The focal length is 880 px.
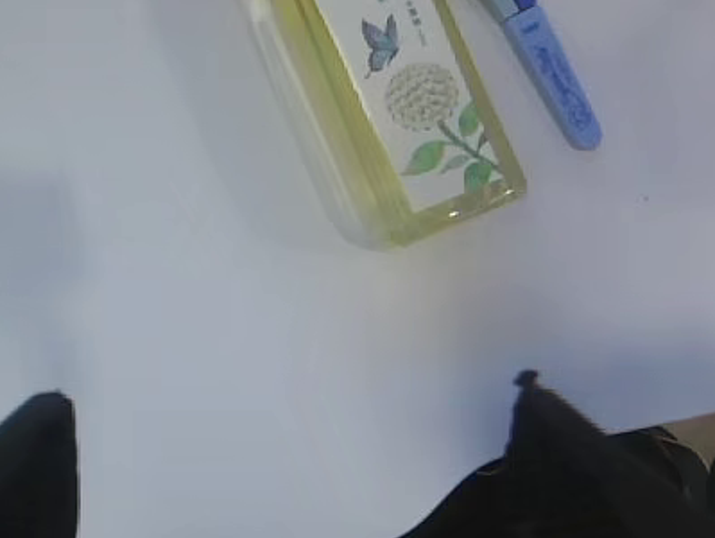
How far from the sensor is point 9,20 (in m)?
0.365

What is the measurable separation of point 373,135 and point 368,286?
0.081 meters

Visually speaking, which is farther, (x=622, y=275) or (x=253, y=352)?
(x=622, y=275)

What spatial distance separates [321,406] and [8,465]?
287 millimetres

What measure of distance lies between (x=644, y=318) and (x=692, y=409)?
1.74 inches

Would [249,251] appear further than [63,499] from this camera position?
Yes

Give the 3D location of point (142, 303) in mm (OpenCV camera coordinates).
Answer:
(-91, 15, 367)

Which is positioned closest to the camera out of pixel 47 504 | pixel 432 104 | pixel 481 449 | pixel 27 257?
pixel 47 504

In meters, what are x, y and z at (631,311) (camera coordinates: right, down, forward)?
(0.120, 0.018, 0.405)

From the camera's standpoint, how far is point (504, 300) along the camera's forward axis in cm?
39.5

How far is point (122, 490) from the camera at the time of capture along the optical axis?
14.18 inches

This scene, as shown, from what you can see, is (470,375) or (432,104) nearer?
(432,104)

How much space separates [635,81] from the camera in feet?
1.356

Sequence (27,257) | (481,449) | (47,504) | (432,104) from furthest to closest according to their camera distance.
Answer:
(481,449) → (27,257) → (432,104) → (47,504)

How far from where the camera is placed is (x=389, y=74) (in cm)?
32.9

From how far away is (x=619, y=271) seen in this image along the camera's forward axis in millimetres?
405

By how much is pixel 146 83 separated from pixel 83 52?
30mm

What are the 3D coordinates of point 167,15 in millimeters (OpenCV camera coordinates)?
(-83, -111, 377)

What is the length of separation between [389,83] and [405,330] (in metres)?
0.112

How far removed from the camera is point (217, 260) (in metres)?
0.374

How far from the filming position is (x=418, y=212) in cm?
32.8

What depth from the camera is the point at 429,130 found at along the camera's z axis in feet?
1.081

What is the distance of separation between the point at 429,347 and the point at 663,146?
142 millimetres
